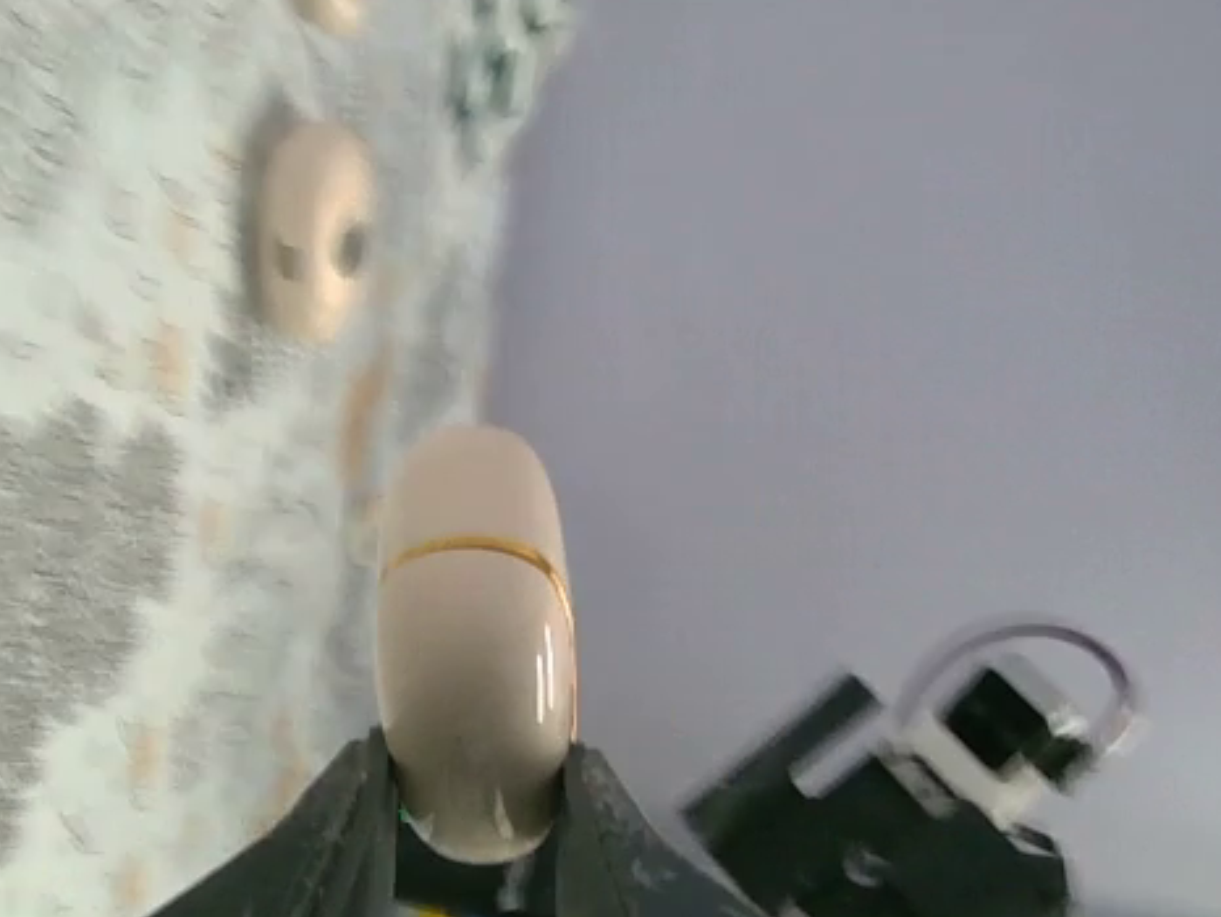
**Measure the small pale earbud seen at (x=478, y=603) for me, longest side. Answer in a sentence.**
It comes to about 54 millimeters.

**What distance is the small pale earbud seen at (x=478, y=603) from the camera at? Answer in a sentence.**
The camera is 121 millimeters from the small pale earbud seen at (x=478, y=603).

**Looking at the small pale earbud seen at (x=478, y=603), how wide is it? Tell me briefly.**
About 23 millimeters across.

